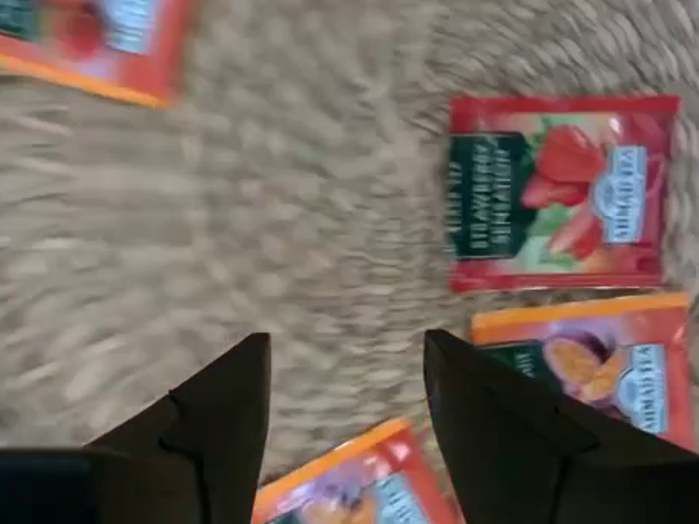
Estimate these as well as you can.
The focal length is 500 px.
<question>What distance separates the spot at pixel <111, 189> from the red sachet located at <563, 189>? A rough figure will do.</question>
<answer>Roughly 157 mm in a straight line.</answer>
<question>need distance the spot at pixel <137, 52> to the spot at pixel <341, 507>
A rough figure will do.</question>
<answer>About 175 mm, straight-line.</answer>
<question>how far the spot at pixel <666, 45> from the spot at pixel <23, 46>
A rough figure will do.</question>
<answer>The distance is about 220 mm.</answer>
